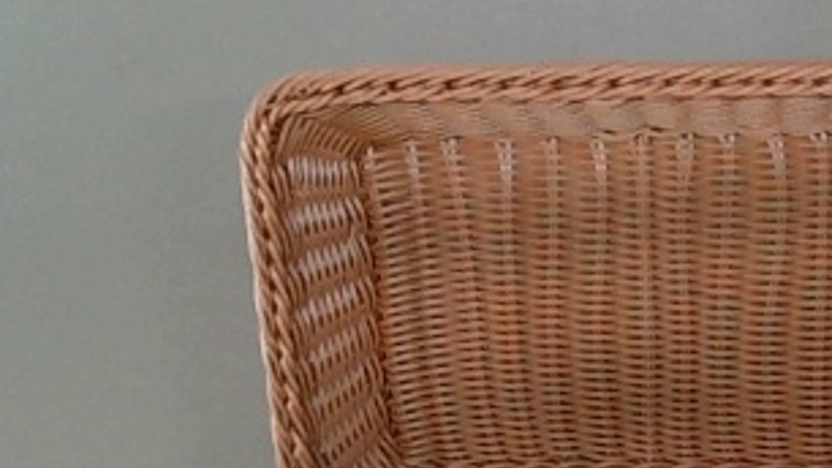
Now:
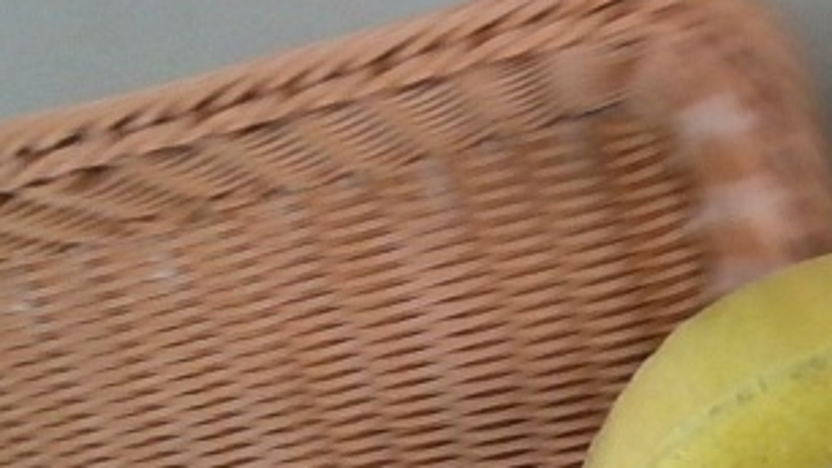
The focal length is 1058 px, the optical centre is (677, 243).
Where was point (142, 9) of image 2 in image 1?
[642, 13]
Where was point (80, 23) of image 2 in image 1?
[603, 11]
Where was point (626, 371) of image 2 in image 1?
out of view
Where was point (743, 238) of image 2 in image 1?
out of view
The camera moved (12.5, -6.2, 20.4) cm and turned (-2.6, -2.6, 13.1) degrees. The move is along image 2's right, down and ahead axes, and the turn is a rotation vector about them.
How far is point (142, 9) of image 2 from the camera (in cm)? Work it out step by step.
Match in image 1: (642, 13)
Lens distortion: small
Corrected for the turn = (642, 13) rotated by (2.6, 2.6, -13.1) degrees = (632, -28)
Shift in x = 632 - 142 = 490 px
Pixels from centre = 632 - 677 = -45 px
Depth = (focal length * move right - pixels from centre * move ahead) / shift = (1058 * 12.5 - (-45) * 20.4) / 490 = (13225 - (-918)) / 490 = 14143 / 490 = 28.9 cm
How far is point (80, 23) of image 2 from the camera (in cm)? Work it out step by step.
Match in image 1: (603, 11)
Lens distortion: small
Corrected for the turn = (603, 11) rotated by (2.6, 2.6, -13.1) degrees = (594, -21)
Shift in x = 594 - 80 = 514 px
Pixels from centre = 594 - 677 = -83 px
Depth = (focal length * move right - pixels from centre * move ahead) / shift = (1058 * 12.5 - (-83) * 20.4) / 514 = (13225 - (-1693.2)) / 514 = 14918.2 / 514 = 29.0 cm
